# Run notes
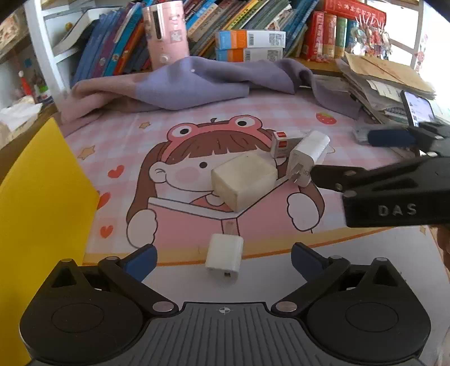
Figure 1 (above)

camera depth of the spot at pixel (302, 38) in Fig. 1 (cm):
38.6
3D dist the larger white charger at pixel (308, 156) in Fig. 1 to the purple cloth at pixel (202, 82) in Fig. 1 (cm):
23.5
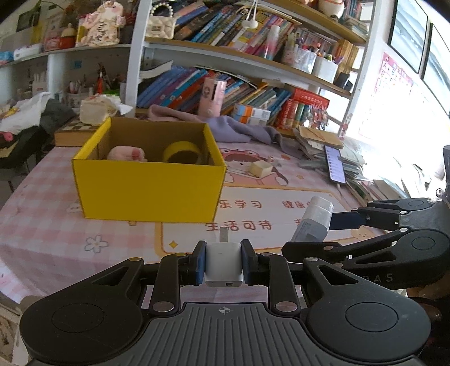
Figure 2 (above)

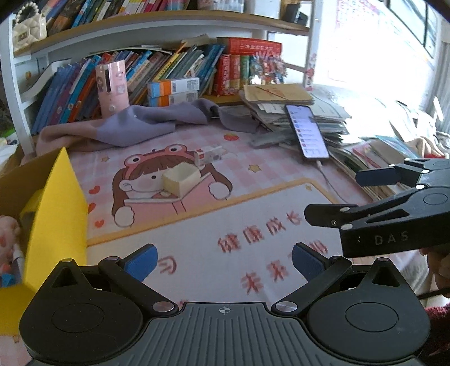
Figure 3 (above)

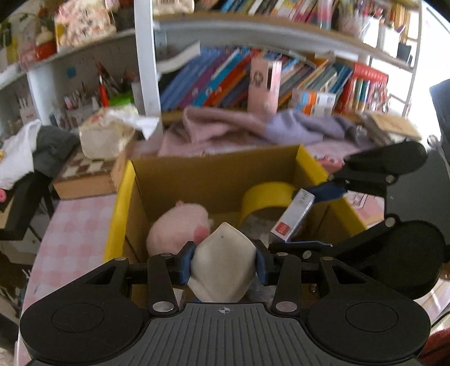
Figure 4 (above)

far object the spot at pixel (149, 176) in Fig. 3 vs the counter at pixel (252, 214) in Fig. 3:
spot at pixel (149, 176) in Fig. 3
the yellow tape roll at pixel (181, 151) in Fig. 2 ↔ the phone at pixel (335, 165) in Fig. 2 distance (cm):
54.0
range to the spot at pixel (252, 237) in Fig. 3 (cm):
28.2
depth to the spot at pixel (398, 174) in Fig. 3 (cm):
15.6
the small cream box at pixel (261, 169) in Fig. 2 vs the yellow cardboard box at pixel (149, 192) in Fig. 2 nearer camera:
yellow cardboard box
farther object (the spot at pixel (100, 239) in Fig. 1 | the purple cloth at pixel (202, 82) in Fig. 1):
purple cloth at pixel (202, 82) in Fig. 1
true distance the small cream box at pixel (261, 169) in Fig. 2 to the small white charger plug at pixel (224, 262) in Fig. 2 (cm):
45.3
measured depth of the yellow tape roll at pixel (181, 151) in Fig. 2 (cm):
42.1
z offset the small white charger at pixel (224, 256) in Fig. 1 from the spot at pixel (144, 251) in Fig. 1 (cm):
3.2
